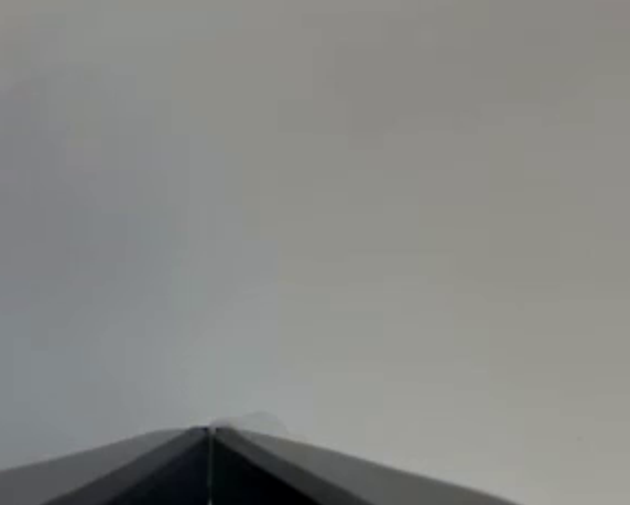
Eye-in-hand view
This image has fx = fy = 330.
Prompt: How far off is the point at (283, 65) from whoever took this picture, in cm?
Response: ~41.2 cm.

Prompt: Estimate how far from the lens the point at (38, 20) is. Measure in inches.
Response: ~19.8 in.

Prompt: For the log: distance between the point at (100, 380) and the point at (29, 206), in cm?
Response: ~35.1 cm.

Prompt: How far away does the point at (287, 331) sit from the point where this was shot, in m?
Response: ~0.383 m.

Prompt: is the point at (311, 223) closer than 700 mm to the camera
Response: Yes.

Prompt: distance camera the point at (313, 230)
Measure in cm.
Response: ~39.0 cm.

